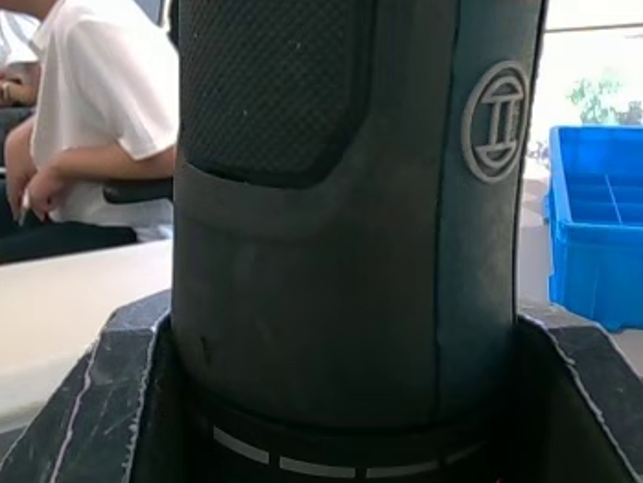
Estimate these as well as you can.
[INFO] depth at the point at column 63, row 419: 6.6 cm
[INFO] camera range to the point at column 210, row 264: 7.0 cm
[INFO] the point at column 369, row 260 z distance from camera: 6.5 cm
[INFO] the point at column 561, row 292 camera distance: 52.1 cm
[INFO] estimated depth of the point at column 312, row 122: 6.3 cm
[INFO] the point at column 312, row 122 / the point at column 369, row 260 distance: 1.3 cm
